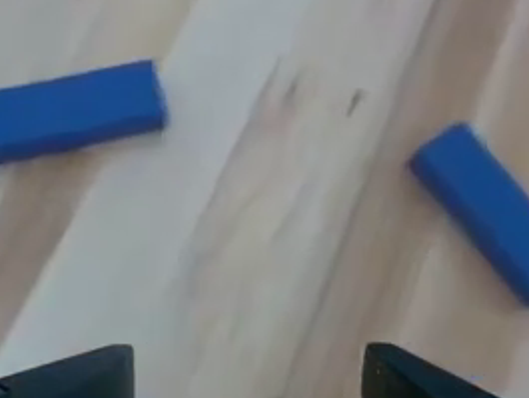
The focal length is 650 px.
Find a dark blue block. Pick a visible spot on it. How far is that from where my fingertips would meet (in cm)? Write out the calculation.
Where the fingertips would meet: pixel (250, 376), depth ~ 11.0 cm
Dark blue block: pixel (518, 239), depth ~ 24.6 cm
Ahead = object depth - fingertip depth = 24.6 - 11.0 = 13.6 cm
Right of the fingertips ~ 11.5 cm
Down from the fingertips ~ -2.8 cm
Distance = sqrt(ahead**2 + right**2 + down**2) = sqrt(13.6**2 + 11.5**2 + (-2.8)**2) = 18.0 cm
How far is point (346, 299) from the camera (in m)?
0.25
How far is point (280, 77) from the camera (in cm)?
27.6
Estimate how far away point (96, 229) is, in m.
0.25
